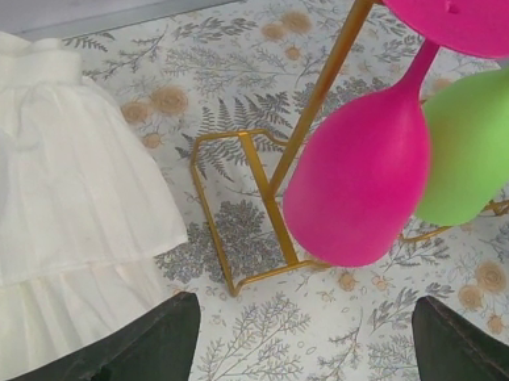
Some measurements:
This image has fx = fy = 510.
(1) left or right of the jaws: the white pleated cloth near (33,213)
Solution: That's left.
(2) Along the approach axis only, how far from the fingertips to the white pleated cloth?
Solution: Close to 204 millimetres.
